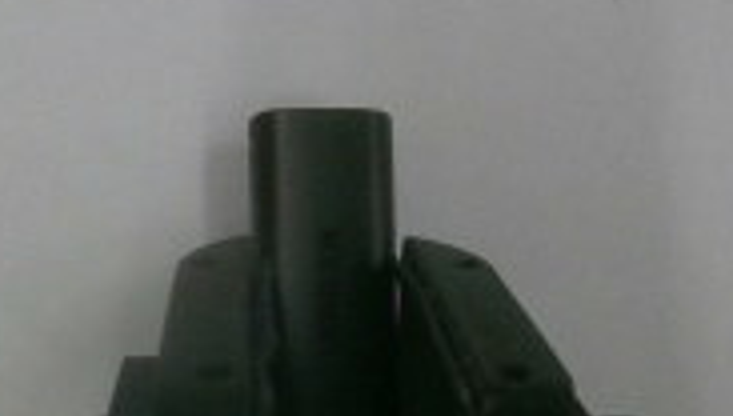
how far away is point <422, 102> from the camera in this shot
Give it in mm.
131 mm

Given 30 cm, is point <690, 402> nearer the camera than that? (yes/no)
yes

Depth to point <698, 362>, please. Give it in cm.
12.8 cm

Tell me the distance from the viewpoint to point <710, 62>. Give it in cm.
14.5 cm

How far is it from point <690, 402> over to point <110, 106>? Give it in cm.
9.0 cm

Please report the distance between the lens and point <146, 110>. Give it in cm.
12.0 cm

